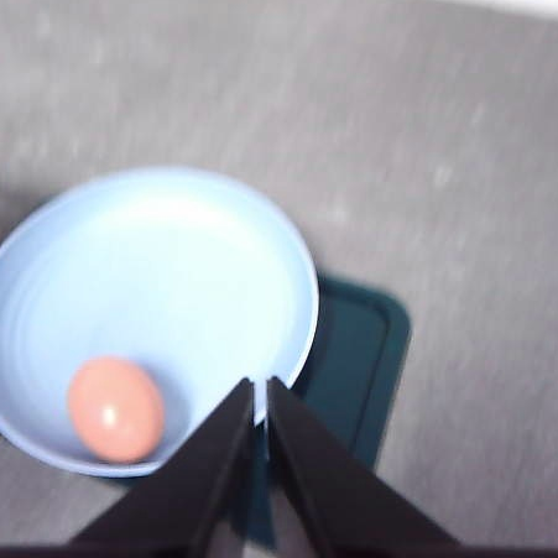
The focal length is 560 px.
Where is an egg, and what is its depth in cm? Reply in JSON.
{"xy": [114, 400], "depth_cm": 26.9}
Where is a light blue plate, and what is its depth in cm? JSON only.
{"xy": [175, 270], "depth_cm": 36.4}
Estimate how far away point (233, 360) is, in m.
0.33
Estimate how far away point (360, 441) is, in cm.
29.5
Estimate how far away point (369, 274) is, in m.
0.37
